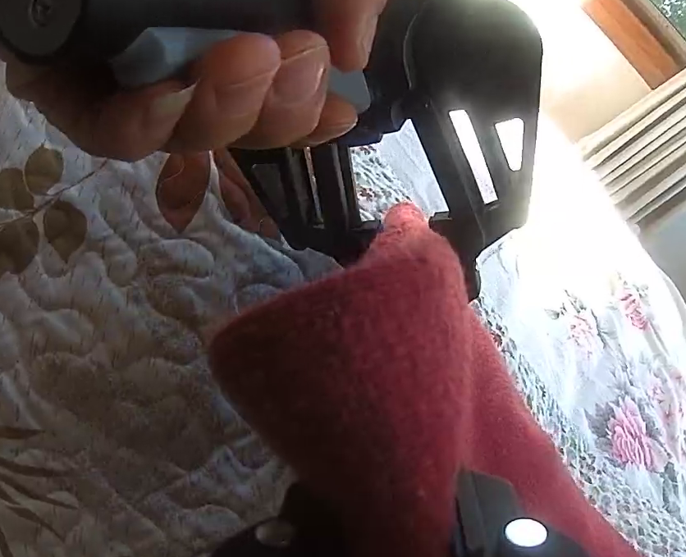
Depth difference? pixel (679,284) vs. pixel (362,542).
146.7 cm
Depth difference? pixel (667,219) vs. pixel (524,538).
134.2 cm
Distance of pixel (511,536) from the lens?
7.0 cm
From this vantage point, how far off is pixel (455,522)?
8.0 cm
